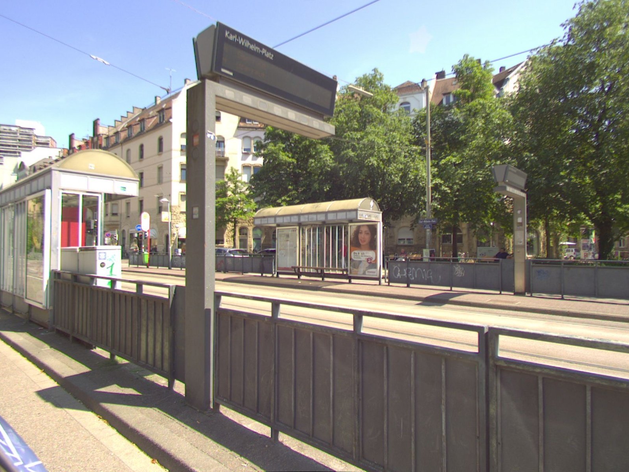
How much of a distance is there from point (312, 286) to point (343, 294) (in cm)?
174

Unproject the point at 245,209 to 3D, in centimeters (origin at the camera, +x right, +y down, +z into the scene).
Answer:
(-710, -266, 4041)

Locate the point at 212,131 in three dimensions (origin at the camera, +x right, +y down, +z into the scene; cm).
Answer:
(-84, -83, 319)

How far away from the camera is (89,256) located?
525cm

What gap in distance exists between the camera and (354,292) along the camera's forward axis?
1173 cm

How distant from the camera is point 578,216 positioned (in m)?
18.8

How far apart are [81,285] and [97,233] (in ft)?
5.85

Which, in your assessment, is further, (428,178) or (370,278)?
(428,178)

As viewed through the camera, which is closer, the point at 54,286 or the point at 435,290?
the point at 54,286

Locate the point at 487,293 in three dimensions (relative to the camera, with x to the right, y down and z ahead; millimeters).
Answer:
(4843, 1564, 11023)

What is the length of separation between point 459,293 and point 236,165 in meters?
38.1

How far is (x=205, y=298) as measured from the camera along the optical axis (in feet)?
37.5

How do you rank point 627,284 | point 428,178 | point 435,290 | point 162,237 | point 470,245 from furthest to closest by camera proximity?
point 162,237
point 470,245
point 428,178
point 435,290
point 627,284

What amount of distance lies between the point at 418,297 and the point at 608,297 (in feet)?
14.0

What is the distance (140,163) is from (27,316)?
46.4 meters

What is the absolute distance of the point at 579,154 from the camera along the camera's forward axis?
17169mm

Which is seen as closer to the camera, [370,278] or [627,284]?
[627,284]

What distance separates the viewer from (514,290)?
10.6m

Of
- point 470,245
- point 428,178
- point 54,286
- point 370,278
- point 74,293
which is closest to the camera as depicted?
point 74,293

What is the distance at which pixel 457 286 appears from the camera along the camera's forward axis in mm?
11614

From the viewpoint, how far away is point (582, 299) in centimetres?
958

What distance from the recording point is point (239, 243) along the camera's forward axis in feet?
150

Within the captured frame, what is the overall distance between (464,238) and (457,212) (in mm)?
14599
